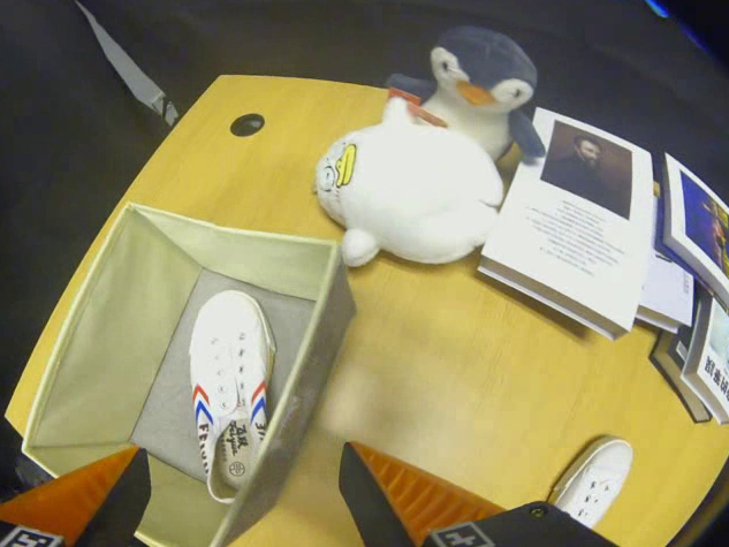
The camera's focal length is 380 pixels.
Estimate the distance between the camera and pixel x=168, y=27.
Answer:
559 mm.
how far apart the penguin near x=479, y=84 and the shoe near x=228, y=384
Answer:
394 mm.
What is the distance between the table near x=454, y=372 and the open storage box near x=143, y=280, measured point to point?
Answer:
334 mm.
What's the depth to the shoe near x=228, y=384?
Answer:
306 mm.
How much distance separates the camera from the table near x=454, y=372?
Answer:
378 mm.
whats closer to the camera the open storage box near x=143, y=280 or pixel x=458, y=122
Answer:
The open storage box near x=143, y=280.
